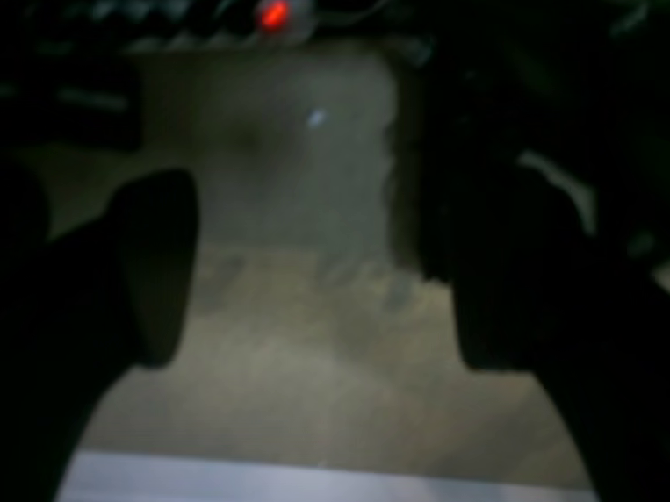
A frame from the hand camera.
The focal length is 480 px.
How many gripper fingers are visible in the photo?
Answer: Two gripper fingers are visible.
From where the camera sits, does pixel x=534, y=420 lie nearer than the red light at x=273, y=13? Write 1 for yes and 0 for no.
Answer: 0
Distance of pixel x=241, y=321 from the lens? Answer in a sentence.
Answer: Looking through the camera, pixel x=241, y=321 is about 0.852 m away.
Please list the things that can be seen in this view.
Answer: The view shows two dark gripper fingers, a glowing red spot, dark unclear objects along the top and right, a dull greyish-brown surface and a pale strip along the bottom.
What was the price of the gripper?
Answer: The photo cannot tell.
